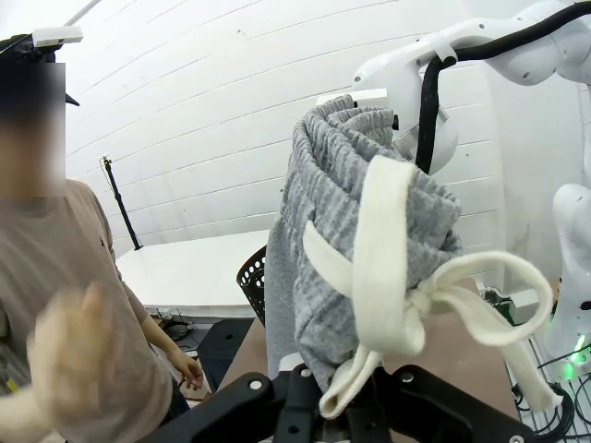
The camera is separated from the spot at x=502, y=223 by 5.1 ft.
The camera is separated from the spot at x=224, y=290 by 3.5 ft.
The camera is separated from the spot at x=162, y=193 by 6.7 ft.
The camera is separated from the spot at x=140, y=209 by 7.0 ft.
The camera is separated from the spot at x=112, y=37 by 5.6 ft.
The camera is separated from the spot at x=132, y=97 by 6.0 ft.
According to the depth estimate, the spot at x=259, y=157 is 5.9 ft from the camera.
